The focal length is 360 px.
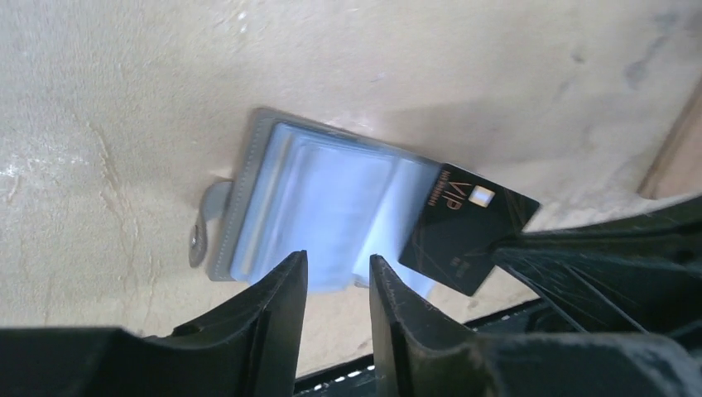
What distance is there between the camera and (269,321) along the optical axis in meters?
0.078

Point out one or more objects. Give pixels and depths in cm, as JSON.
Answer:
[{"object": "black credit card", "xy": [468, 227], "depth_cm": 21.3}]

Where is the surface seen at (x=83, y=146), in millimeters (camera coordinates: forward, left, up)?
(148, 115, 23)

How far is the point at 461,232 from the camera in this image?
216mm

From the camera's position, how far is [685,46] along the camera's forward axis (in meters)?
0.288

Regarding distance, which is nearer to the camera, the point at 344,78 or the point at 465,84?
the point at 344,78

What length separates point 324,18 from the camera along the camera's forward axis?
0.535ft

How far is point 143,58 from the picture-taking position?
0.142 meters

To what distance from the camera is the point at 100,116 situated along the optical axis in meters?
0.145

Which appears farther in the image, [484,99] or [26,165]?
[484,99]

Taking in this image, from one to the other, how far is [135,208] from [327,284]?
0.117 metres

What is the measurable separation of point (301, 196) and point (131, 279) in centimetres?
10.0

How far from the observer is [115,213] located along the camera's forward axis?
167 millimetres

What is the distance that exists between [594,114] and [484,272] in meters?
0.174

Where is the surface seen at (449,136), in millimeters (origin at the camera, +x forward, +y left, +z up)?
(230, -60, 42)

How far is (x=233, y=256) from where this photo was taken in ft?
0.662

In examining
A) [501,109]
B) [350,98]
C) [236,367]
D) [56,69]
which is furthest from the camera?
[501,109]
